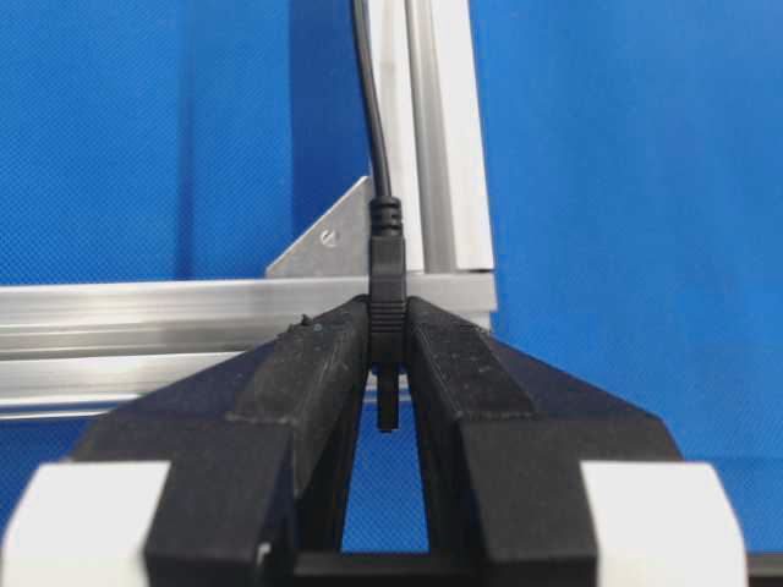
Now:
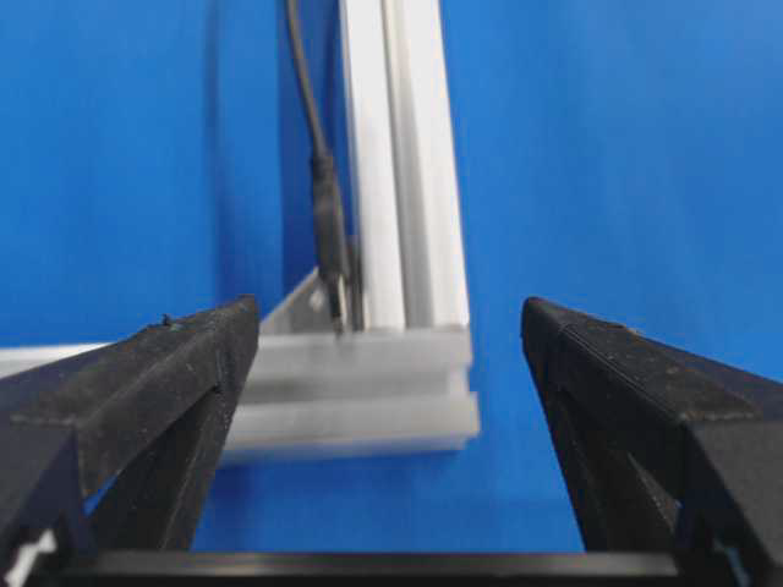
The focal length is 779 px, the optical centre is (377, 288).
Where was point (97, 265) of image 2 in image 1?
[97, 200]
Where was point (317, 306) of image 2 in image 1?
[329, 241]
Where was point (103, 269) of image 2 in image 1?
[104, 204]
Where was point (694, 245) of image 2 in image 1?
[730, 191]
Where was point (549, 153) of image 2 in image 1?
[578, 92]
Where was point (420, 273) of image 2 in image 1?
[441, 211]
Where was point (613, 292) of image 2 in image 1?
[644, 239]
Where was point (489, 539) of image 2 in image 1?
hidden
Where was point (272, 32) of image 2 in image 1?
out of view
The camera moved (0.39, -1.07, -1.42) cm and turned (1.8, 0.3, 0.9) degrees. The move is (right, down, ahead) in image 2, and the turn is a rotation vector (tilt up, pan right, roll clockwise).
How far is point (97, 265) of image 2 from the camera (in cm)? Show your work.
Same point in image 1: (97, 200)
Lens distortion: small
Without the rotation = (97, 200) rotated by (-1.8, -0.3, -0.9) degrees = (92, 229)
Shift in y = 229 - 265 = -36 px
Pixels from centre = 229 - 288 = -59 px
Depth = (focal length × move down - pixels from centre × move ahead) / shift = (779 × (-1.07) - (-59) × (-1.42)) / (-36) = (-833.53 - 83.78) / (-36) = -917.31 / (-36) = 25.5 cm
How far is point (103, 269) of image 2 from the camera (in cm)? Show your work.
Same point in image 1: (104, 204)
Lens distortion: small
Without the rotation = (104, 204) rotated by (-1.8, -0.3, -0.9) degrees = (99, 233)
Shift in y = 233 - 269 = -36 px
Pixels from centre = 233 - 288 = -55 px
Depth = (focal length × move down - pixels from centre × move ahead) / shift = (779 × (-1.07) - (-55) × (-1.42)) / (-36) = (-833.53 - 78.1) / (-36) = -911.63 / (-36) = 25.3 cm
